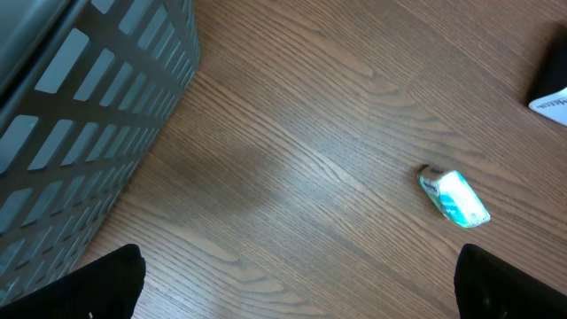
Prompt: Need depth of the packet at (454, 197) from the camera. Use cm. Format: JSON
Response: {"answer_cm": 31.6}

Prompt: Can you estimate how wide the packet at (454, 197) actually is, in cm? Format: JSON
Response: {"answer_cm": 4.3}

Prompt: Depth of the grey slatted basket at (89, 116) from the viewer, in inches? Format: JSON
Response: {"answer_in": 5.6}

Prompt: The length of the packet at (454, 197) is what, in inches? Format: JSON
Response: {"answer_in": 3.5}

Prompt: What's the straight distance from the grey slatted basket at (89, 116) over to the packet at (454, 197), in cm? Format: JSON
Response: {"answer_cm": 33.9}

